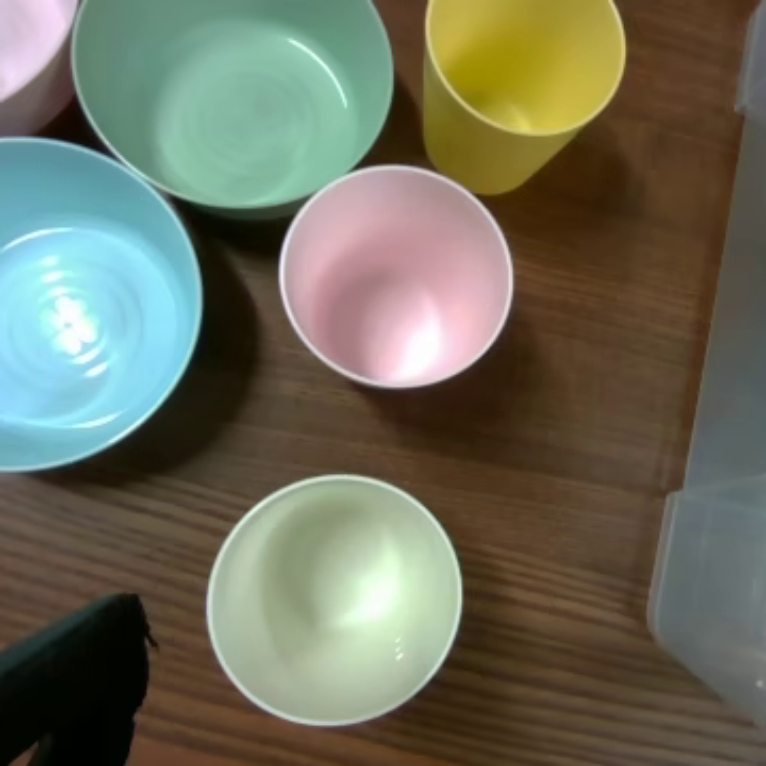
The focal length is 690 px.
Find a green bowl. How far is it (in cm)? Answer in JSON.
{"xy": [232, 96], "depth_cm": 30.8}
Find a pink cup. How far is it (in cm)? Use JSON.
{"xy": [392, 277], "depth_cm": 30.5}
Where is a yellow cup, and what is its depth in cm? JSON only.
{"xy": [524, 86], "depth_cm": 32.1}
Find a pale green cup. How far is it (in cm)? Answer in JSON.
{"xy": [332, 596], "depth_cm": 28.6}
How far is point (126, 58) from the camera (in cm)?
28.0
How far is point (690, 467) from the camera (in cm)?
32.0
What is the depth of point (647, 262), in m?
0.341
